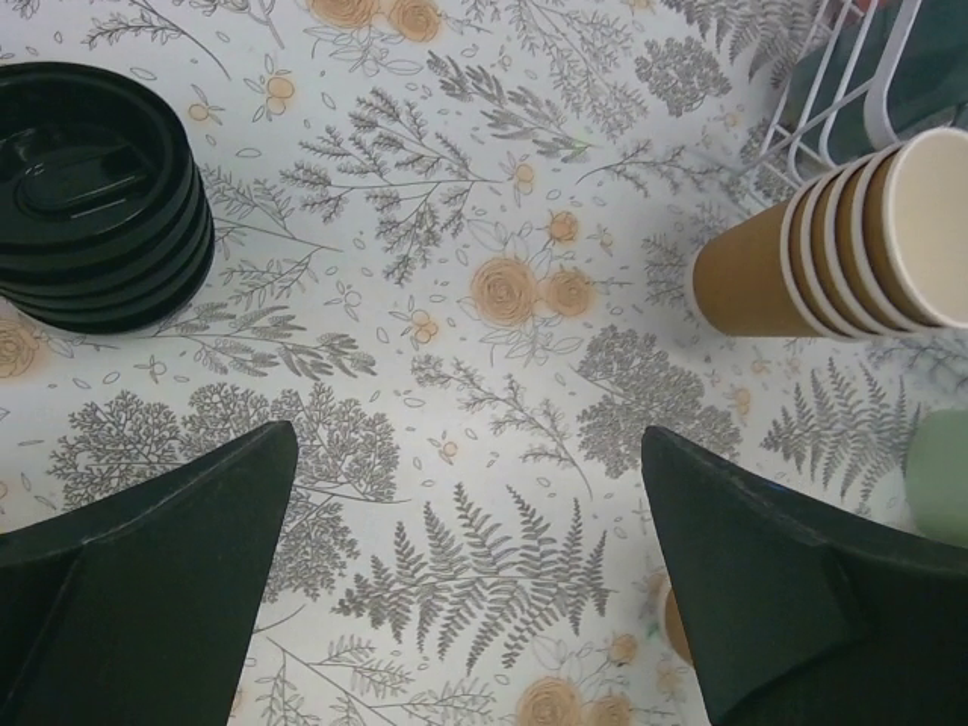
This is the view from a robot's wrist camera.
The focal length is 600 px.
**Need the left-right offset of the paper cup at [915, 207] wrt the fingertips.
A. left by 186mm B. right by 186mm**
B

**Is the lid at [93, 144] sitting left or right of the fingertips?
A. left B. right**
A

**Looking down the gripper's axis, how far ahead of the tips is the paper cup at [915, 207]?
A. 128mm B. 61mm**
A

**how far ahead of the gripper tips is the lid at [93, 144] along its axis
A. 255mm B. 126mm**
B

